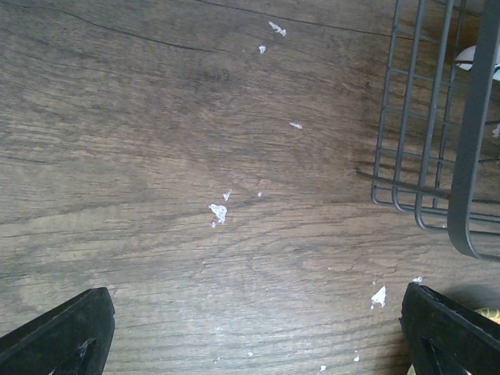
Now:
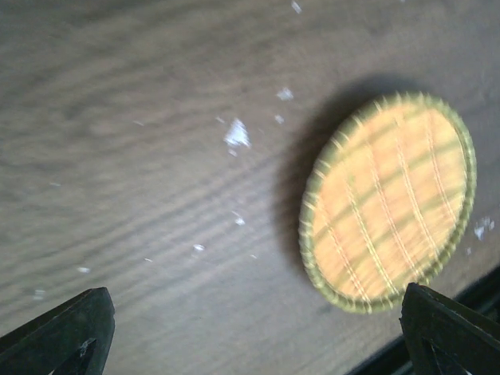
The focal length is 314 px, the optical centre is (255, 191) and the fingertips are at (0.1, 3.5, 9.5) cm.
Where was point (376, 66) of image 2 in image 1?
[481, 281]
